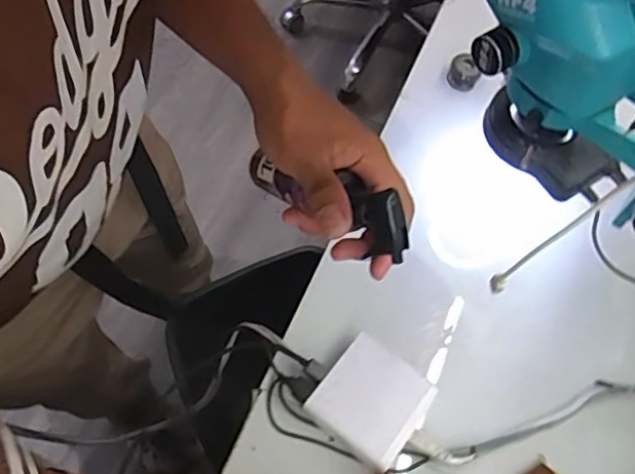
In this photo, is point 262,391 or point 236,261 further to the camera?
point 236,261

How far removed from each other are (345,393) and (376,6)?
1.384m

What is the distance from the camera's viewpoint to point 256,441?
1.679 ft

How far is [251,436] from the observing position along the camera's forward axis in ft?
1.686

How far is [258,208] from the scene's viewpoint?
1448 mm

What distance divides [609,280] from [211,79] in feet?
3.614

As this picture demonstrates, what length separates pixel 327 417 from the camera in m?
0.479

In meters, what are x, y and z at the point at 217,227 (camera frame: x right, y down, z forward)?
(-0.244, -0.024, 1.411)

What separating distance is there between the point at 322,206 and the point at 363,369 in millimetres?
210

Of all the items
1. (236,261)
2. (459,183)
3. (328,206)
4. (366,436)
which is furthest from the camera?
(236,261)

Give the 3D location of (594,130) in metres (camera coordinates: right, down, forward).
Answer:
(0.215, -0.083, 0.454)

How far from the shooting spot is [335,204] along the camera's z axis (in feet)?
1.109

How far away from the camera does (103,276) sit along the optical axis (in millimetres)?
595

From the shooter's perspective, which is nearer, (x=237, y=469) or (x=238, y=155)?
(x=237, y=469)

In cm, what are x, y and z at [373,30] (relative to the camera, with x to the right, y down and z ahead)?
(15.5, -57.6, 162.1)

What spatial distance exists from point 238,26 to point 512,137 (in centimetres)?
25.7

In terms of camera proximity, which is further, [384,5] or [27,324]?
[384,5]

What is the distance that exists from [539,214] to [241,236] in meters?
0.894

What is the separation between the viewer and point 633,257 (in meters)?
0.526

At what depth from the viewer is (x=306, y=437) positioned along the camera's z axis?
514mm

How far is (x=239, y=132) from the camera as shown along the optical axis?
57.34 inches

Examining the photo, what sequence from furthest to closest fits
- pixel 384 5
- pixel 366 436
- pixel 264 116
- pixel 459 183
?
pixel 384 5 > pixel 459 183 > pixel 366 436 > pixel 264 116
